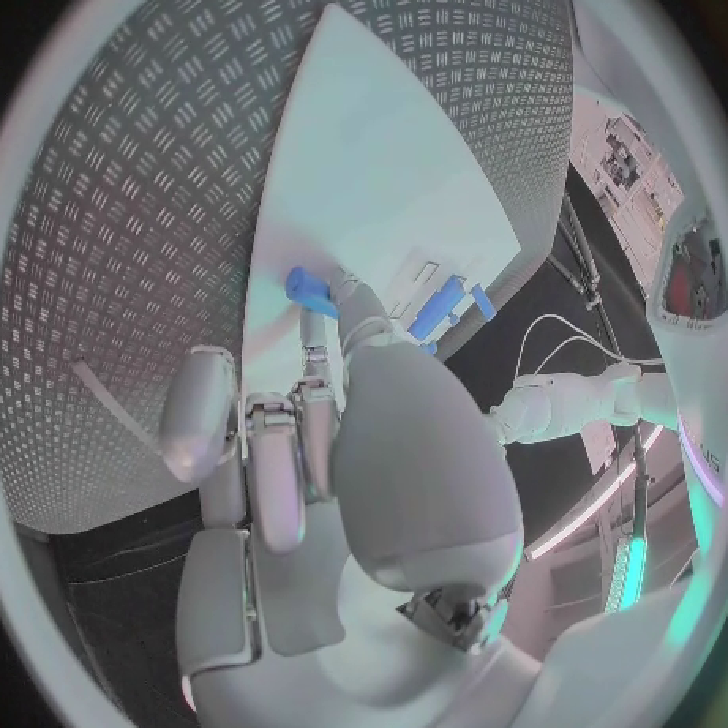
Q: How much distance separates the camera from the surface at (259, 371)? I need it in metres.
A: Approx. 0.155 metres.
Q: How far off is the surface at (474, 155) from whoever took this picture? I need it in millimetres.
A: Approx. 103 millimetres.
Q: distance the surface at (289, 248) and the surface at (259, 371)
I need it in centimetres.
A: Approx. 9.1 centimetres.
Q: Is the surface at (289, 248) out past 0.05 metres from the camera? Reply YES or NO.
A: YES.
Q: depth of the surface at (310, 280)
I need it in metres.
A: Approx. 0.106 metres.
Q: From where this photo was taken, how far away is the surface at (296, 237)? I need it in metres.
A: Approx. 0.091 metres.
